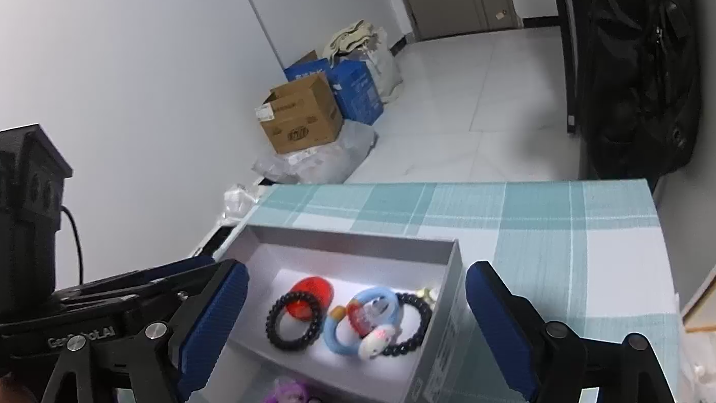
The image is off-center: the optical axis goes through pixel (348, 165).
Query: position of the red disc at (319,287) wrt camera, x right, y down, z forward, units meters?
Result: (-0.031, 0.089, 0.245)
